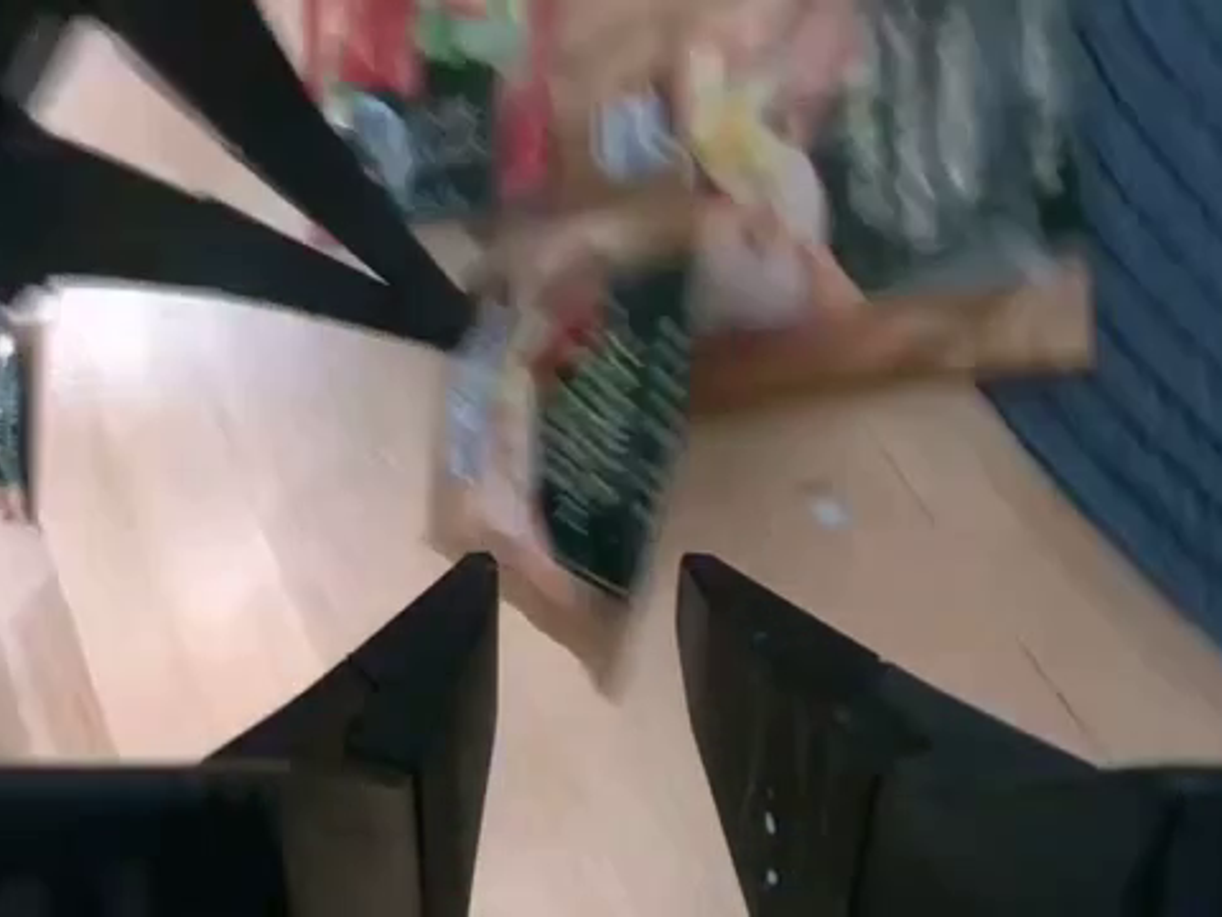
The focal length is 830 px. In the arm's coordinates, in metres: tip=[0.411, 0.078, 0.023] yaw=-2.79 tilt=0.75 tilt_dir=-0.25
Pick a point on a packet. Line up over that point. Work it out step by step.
Packet: pixel (579, 459)
Spot straight below the gripper: (633, 593)
Gap right in the image ≈ -0.008 m
Gap up in the image ≈ 0.019 m
Image right, in the arm's axes = (cos(yaw), sin(yaw)) = (cos(-2.79), sin(-2.79)) = (-0.939, -0.344)
Image up, in the arm's axes = (-sin(yaw), cos(yaw)) = (0.344, -0.939)
Move = gap right × image right + gap up × image up = -0.008 × (-0.939, -0.344) + 0.019 × (0.344, -0.939) = (0.014, -0.015) m
Target = tip + move = (0.411, 0.078) + (0.014, -0.015) = (0.425, 0.063) m
Length of the move = √(0.014² + (-0.015)²) = 0.021 m
Already lined up (within 0.02 m)? 0.021 ≥ 0.02, so no
